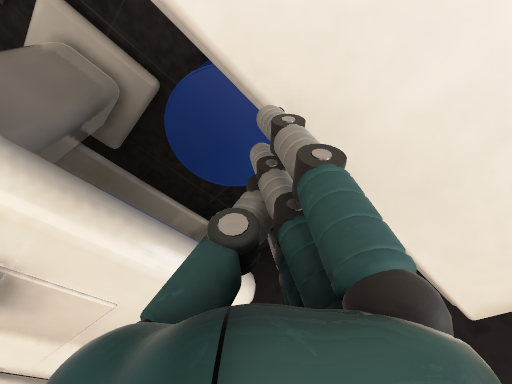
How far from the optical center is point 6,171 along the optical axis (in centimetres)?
22.4

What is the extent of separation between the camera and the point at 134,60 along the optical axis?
88.6cm

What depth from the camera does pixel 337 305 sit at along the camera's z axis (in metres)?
0.063

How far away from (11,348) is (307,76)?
76.9 cm

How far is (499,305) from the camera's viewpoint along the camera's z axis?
364mm

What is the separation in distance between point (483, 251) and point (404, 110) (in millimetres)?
237

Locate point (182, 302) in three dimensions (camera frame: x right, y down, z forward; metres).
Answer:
(-0.023, 0.035, 0.071)

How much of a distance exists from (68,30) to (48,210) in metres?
0.930

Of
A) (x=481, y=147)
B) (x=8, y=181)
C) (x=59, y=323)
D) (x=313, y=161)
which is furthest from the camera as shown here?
(x=59, y=323)

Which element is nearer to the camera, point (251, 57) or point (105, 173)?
point (251, 57)

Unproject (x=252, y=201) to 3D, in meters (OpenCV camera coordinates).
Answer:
(-0.002, 0.005, 0.109)

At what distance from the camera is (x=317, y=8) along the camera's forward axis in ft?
0.416

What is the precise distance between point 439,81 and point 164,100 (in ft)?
3.504

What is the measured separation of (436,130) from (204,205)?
134.3cm

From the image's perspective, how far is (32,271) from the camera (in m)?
0.295

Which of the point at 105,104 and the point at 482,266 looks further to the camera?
the point at 105,104

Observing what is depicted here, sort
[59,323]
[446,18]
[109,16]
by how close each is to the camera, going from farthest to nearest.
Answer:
[109,16] > [59,323] > [446,18]

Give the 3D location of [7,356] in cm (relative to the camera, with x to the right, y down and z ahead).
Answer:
(-57.3, 38.0, 52.0)

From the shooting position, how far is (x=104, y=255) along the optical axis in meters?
0.274

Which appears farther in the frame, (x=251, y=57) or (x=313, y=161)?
(x=251, y=57)

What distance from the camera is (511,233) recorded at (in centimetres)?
25.0

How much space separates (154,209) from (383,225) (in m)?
1.220

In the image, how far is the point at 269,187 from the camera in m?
0.106
